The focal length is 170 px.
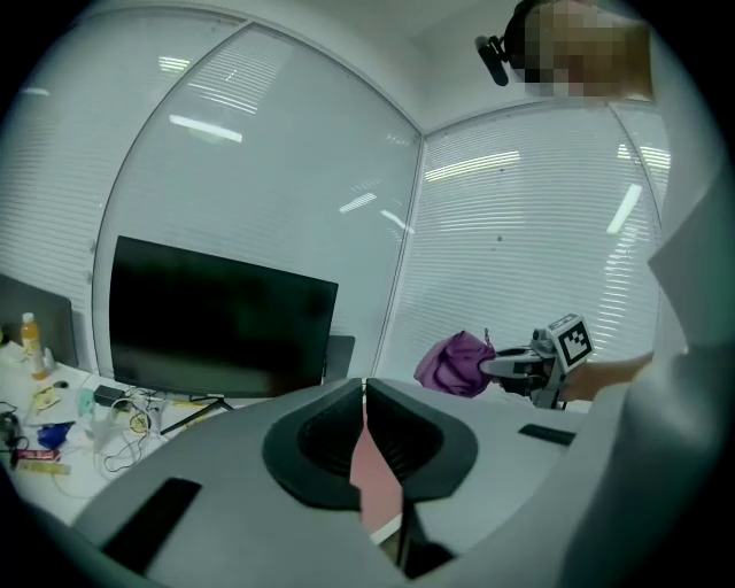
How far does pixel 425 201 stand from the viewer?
0.916 metres

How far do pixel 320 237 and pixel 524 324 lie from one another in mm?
845

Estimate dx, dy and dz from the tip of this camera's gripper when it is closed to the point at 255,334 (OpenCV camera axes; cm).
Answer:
(-28.8, 5.1, 28.7)

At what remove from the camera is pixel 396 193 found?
0.898m

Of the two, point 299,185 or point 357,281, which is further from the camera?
point 357,281

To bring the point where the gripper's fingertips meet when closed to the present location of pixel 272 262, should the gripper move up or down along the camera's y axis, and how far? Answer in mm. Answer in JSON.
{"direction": "up", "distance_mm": 167}

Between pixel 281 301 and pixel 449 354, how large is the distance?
0.407 meters

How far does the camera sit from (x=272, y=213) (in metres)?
0.540

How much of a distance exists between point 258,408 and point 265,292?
1.329 feet

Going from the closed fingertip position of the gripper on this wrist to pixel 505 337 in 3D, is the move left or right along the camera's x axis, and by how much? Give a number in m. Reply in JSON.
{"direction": "right", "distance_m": 0.520}

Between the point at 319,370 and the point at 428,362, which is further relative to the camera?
the point at 319,370

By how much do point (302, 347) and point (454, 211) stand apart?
0.901 metres

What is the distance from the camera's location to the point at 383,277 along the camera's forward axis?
0.919 m

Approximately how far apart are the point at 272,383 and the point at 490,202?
3.567ft

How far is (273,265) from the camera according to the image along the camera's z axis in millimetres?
576

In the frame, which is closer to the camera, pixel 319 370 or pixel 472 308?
pixel 319 370

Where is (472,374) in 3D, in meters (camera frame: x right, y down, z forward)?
(0.184, 0.139, 0.254)

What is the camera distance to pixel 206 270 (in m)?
0.316

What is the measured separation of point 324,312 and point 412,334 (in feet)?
1.740

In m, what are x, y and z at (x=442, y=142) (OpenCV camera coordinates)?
(0.503, -0.982, 0.856)

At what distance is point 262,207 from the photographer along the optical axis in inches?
20.17

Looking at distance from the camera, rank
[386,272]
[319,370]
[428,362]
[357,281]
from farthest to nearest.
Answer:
[386,272] → [357,281] → [319,370] → [428,362]

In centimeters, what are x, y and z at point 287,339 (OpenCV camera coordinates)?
(-21.4, 12.5, 45.0)

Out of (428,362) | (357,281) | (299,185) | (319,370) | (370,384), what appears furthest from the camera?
(357,281)

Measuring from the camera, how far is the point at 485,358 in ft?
0.829

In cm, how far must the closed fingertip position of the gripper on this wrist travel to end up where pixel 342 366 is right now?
72.5

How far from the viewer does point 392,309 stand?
96.4 cm
